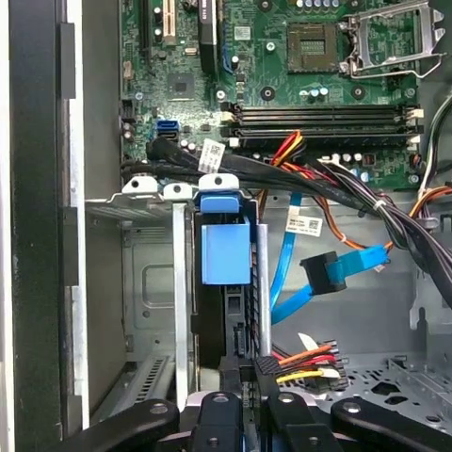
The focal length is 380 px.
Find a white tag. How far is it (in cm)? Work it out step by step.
Pixel: (298, 225)
Edges: (287, 222), (321, 228)
Size in the image = √((321 - 287)² + (228 - 222)²) = 35 px
Real size ≈ 2.3 cm
Distance = focal length · real size / size in the image = 380 · 2.3 / 35 = 25.0 cm
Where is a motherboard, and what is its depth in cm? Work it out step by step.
Pixel: (240, 74)
Edges: (121, 95), (416, 95)
Size in the image = 416 - 121 = 295 px
Real size ≈ 24.2 cm
Distance = focal length · real size / size in the image = 380 · 24.2 / 295 = 31.2 cm
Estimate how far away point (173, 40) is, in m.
0.30
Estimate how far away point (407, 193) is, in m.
0.31
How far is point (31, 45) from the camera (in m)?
0.15
